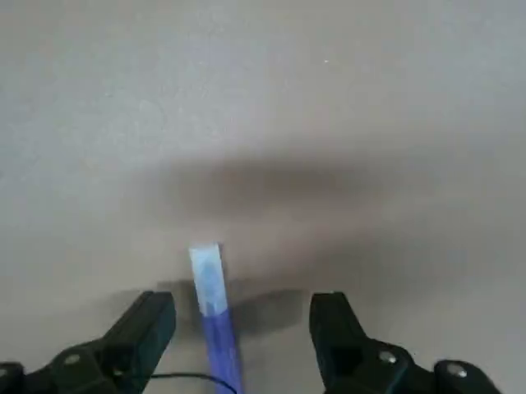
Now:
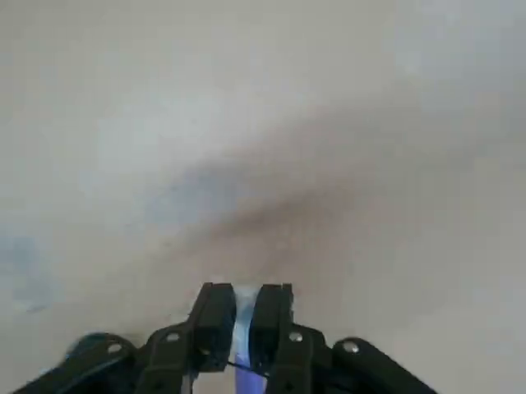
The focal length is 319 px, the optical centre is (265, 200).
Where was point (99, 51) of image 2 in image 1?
out of view
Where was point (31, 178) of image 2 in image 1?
out of view
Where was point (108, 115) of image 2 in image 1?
out of view
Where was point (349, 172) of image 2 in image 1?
[240, 177]
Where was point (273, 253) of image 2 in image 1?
[42, 324]
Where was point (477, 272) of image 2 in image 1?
out of view
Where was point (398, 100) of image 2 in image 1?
[382, 28]
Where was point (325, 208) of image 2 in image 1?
[174, 247]
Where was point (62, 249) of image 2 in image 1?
out of view
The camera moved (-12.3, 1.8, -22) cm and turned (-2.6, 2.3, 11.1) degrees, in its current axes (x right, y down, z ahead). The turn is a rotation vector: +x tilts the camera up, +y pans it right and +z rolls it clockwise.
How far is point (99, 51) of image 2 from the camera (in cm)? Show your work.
Match in image 1: out of view, so can't triangulate
Depth ≈ 32.7 cm
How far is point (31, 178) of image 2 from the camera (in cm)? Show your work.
Match in image 1: out of view, so can't triangulate
Depth ≈ 34.2 cm
